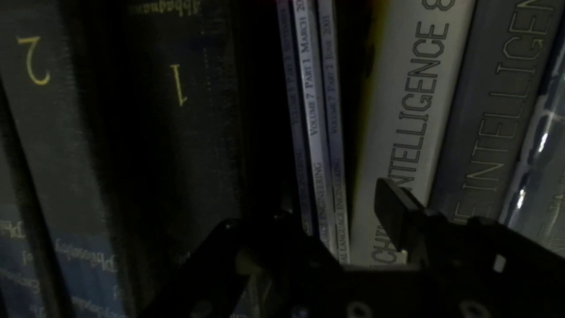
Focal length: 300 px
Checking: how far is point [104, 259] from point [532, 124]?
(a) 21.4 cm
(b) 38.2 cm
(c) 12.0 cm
(a) 21.4 cm
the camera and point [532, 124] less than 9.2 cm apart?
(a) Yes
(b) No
(b) No
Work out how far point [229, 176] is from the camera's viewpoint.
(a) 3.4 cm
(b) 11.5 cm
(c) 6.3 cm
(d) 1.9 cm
(b) 11.5 cm
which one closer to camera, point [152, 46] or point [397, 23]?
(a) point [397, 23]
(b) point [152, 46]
(b) point [152, 46]
